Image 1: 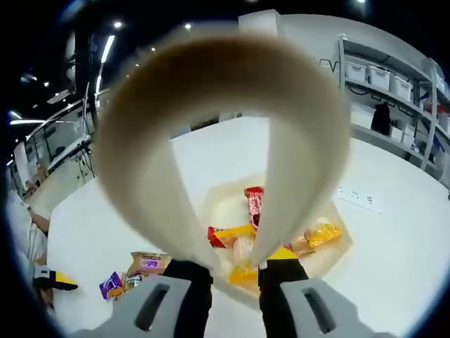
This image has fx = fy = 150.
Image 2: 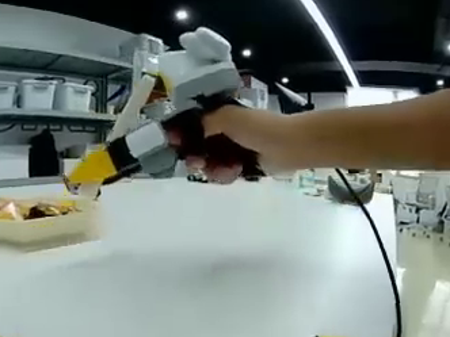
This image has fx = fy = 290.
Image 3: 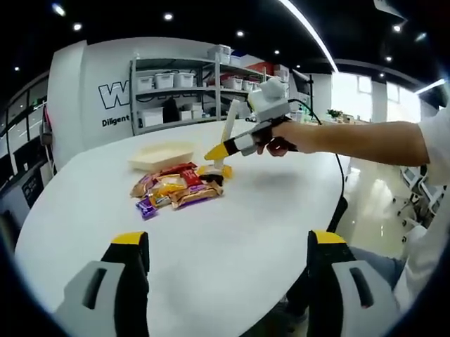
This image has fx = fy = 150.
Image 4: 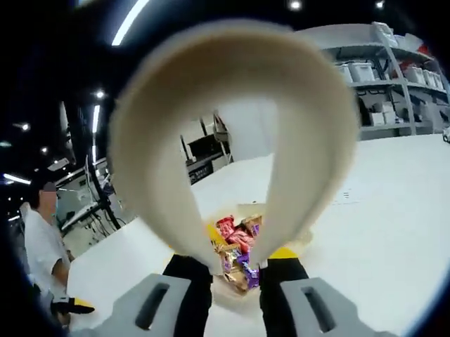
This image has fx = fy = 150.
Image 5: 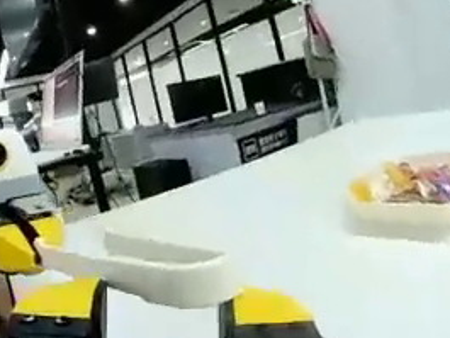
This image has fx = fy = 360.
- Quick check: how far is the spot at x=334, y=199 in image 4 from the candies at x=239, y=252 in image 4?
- About 237 mm.
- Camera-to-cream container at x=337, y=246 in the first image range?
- About 146 mm.
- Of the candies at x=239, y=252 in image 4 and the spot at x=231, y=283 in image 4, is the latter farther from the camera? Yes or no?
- No.
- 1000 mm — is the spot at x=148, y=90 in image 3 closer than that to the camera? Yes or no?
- No.
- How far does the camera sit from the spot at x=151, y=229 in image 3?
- About 170 mm.
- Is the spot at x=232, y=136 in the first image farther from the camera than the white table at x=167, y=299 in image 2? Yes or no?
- Yes.
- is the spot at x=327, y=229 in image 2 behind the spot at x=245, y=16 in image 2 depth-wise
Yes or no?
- No.
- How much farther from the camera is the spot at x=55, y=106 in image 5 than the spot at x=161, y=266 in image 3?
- 816 mm.
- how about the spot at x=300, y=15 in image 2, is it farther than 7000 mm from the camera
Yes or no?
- No.
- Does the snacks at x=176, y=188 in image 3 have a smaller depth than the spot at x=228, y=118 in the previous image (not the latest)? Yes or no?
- Yes.
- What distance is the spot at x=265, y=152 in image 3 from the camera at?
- About 465 mm.
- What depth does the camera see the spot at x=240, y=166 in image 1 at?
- About 358 mm.
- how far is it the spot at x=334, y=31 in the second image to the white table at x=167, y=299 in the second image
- About 3896 mm.
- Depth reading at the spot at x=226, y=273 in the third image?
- About 118 mm.
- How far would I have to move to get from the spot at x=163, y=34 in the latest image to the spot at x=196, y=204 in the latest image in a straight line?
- About 4187 mm.
